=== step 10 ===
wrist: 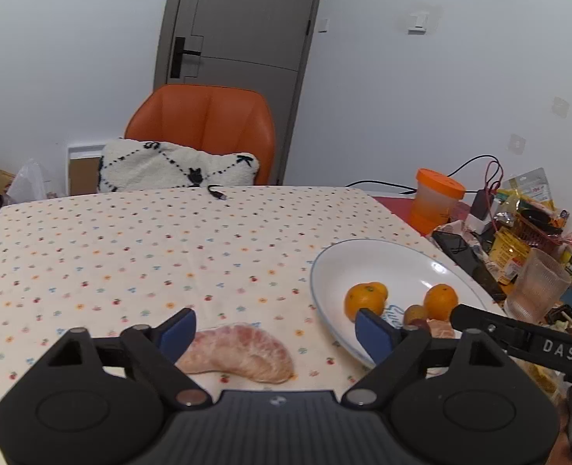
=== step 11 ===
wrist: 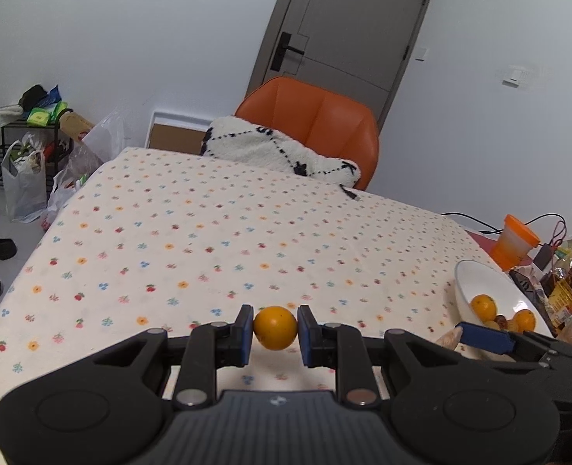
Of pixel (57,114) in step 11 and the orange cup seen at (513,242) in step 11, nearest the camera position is the orange cup seen at (513,242) in step 11.
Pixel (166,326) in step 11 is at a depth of seven inches.
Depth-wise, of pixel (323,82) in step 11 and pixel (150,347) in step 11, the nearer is pixel (150,347) in step 11.
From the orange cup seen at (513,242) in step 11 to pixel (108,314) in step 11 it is twenty-seven inches.
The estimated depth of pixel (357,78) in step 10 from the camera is forty-nine inches.
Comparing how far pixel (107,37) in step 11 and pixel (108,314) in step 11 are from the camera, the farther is pixel (107,37) in step 11.
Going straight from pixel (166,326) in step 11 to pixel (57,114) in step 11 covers sixty-four inches.
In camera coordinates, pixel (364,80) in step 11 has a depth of sixty-one inches.
